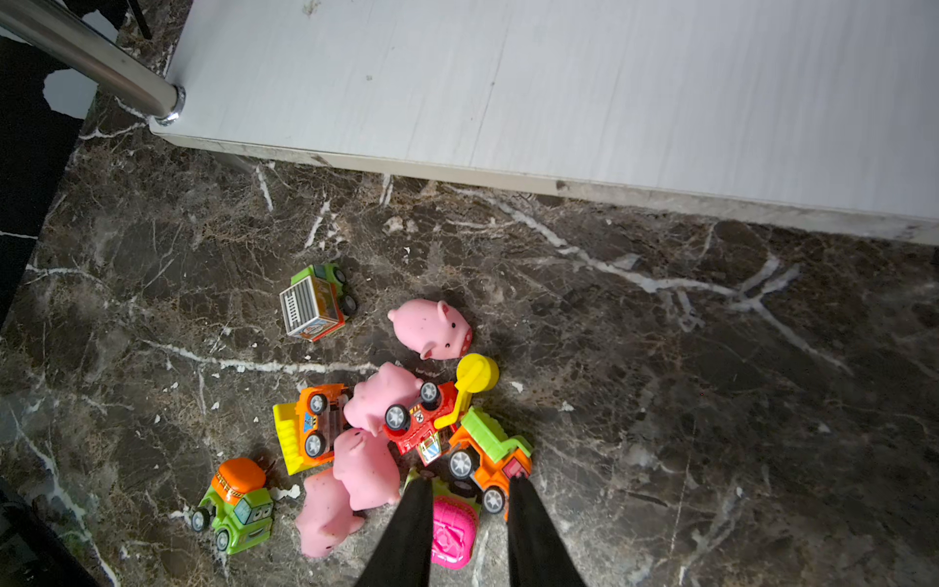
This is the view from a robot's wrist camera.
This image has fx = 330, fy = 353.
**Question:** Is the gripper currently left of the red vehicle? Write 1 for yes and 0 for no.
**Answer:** 0

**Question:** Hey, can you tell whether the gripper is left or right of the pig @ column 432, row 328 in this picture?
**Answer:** right

